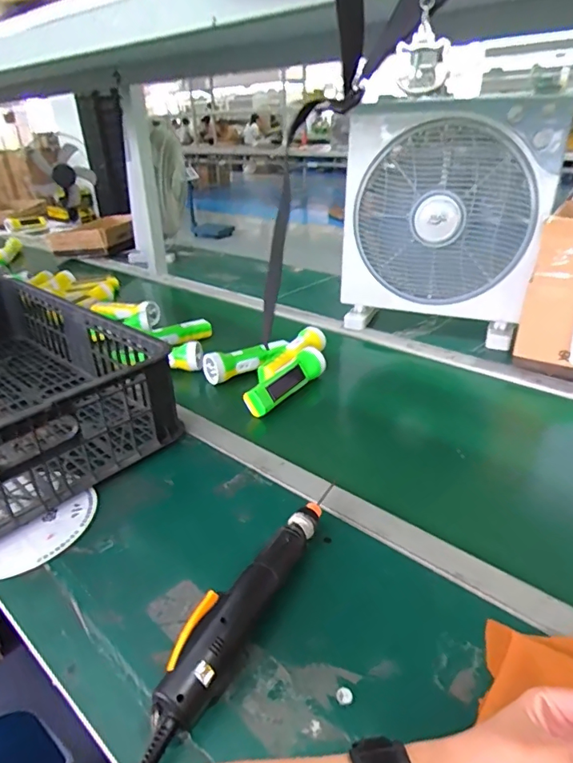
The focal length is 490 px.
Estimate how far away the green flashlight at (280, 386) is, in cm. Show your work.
Endpoints: (248, 410), (323, 354)
True size ≈ 15.5 cm
Apparent size = √((323 − 248)² + (410 − 354)²) = 94 px
Depth = focal length × true size ÷ apparent size = 490 × 15.5 ÷ 94 = 80.8 cm
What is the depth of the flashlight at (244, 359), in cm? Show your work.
Endpoints: (202, 360), (286, 345)
True size ≈ 15.7 cm
Apparent size = √((286 − 202)² + (360 − 345)²) = 85 px
Depth = focal length × true size ÷ apparent size = 490 × 15.7 ÷ 85 = 90.5 cm
